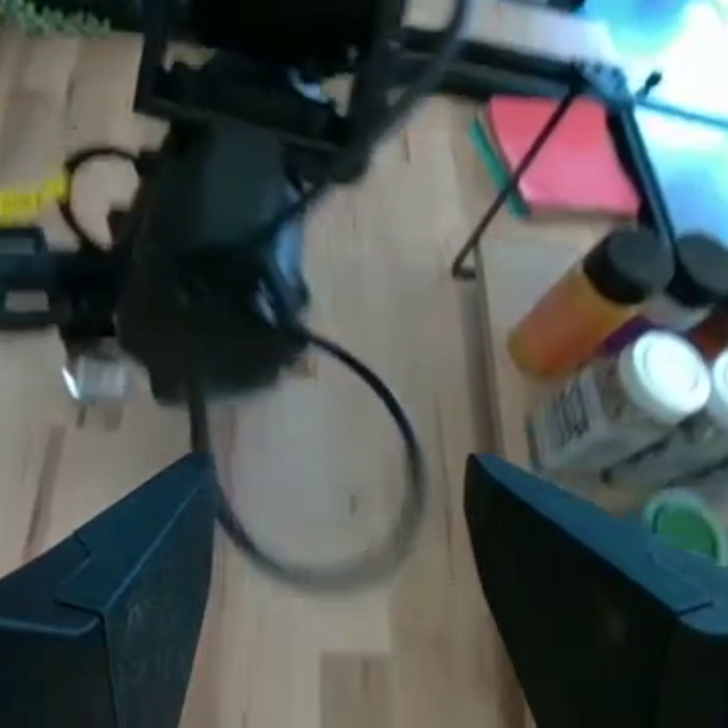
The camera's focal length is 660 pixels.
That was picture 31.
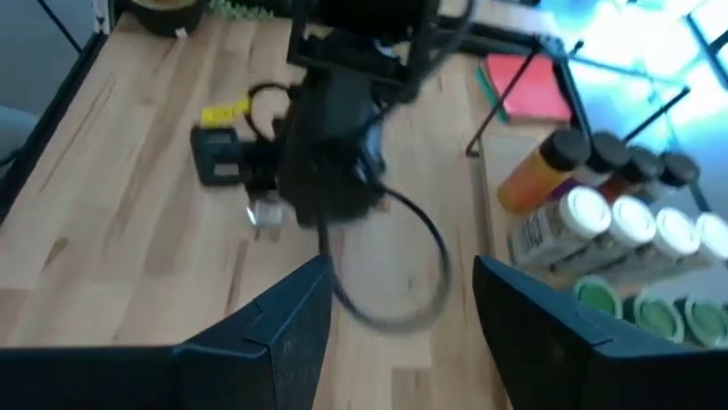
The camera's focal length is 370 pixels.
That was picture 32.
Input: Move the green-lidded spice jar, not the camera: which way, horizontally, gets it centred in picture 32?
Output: left
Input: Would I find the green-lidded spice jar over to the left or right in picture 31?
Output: right
